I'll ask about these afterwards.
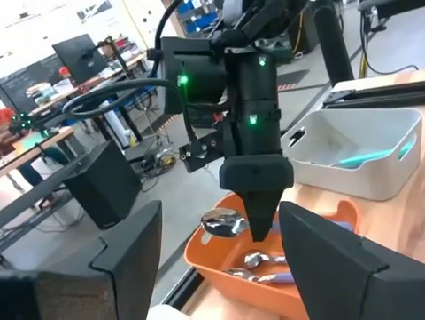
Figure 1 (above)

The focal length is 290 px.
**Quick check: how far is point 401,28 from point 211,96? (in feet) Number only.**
13.3

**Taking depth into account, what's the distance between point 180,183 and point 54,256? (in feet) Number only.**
4.1

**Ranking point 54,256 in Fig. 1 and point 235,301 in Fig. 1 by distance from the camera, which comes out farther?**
point 54,256 in Fig. 1

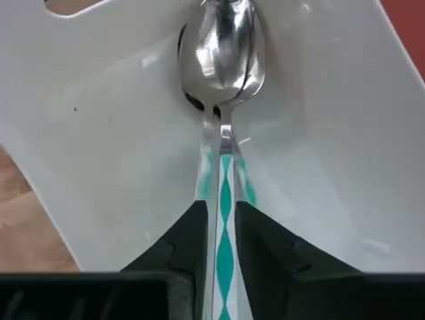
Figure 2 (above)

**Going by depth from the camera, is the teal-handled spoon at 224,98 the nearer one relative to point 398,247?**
Yes

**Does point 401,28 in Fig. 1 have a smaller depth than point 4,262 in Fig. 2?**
No

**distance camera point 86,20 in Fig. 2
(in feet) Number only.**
0.4

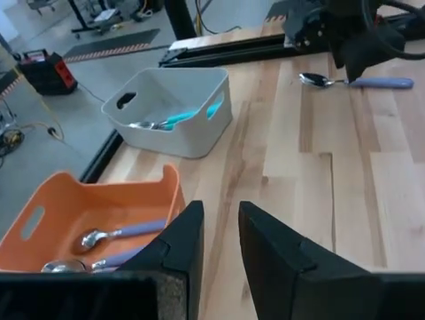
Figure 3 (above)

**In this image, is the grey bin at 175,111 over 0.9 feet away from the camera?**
Yes

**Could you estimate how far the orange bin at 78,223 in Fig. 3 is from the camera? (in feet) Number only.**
1.3

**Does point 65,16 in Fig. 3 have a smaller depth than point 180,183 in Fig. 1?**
No

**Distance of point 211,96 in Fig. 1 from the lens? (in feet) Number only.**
1.0

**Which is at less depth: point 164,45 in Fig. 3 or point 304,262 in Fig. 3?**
point 304,262 in Fig. 3

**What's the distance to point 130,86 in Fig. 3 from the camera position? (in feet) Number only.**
1.7

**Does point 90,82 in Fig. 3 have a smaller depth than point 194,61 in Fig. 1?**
No

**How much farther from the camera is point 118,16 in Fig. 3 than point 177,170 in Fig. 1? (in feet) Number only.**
4.4

